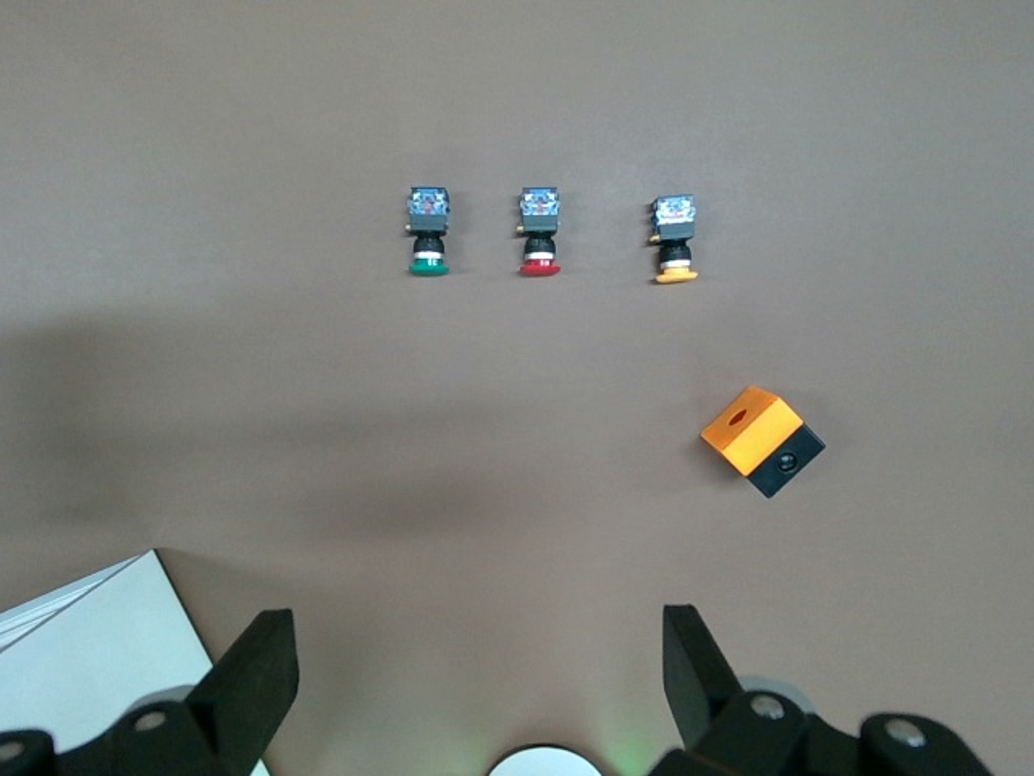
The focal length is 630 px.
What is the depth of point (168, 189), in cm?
60.3
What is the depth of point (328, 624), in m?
0.673
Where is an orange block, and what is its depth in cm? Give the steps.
Position in the image: (755, 424)
Opposite edges: (723, 455), (781, 399)
Apparent size = sqrt((781 - 723)^2 + (455 - 399)^2) = 81 px
Actual size ≈ 7.1 cm
Distance = focal length * actual size / apparent size = 630 * 7.1 / 81 = 55.2 cm
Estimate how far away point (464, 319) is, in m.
0.620
